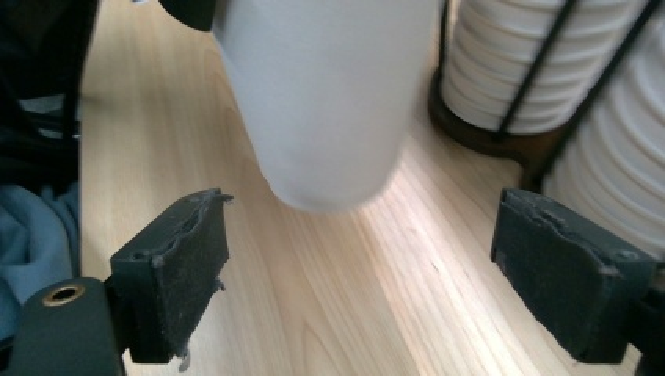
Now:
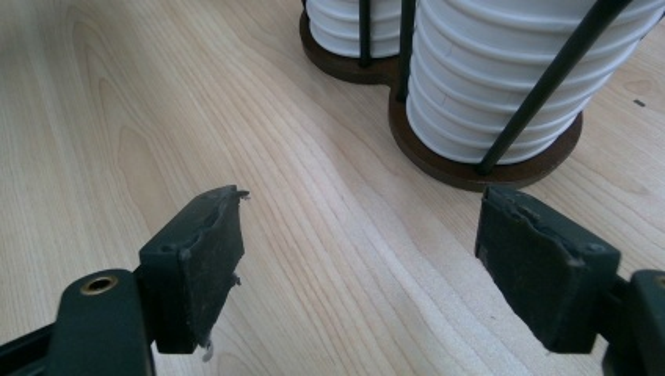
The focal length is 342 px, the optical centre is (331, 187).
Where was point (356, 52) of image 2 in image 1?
[492, 126]
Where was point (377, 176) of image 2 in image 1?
hidden
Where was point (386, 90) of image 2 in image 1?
[514, 165]
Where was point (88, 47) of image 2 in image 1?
[217, 77]
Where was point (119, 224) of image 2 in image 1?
[239, 260]
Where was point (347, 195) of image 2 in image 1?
[473, 272]
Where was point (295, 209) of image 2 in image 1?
[418, 277]
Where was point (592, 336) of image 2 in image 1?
on the gripper
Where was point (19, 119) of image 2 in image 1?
[151, 137]
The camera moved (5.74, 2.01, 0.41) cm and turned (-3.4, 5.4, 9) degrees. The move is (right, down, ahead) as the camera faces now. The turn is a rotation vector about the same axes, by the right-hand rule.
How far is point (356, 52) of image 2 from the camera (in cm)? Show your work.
In image 1: (492, 126)
Lens distortion: small
With the camera's turn undone = (492, 126) rotated by (3.4, -5.4, -9) degrees = (444, 86)
Disparity in x = 444 - 356 = 88 px
Pixels from centre = 444 - 331 = 113 px
Depth = (focal length · move right - pixels from centre · move ahead) / disparity = (342 · 5.74 - 113 · 0.41) / 88 = (1963.08 - 46.33) / 88 = 1916.75 / 88 = 21.8 cm
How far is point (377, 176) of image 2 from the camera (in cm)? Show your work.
In image 1: hidden, so can't triangulate
Depth by eye ≈ 19.8 cm
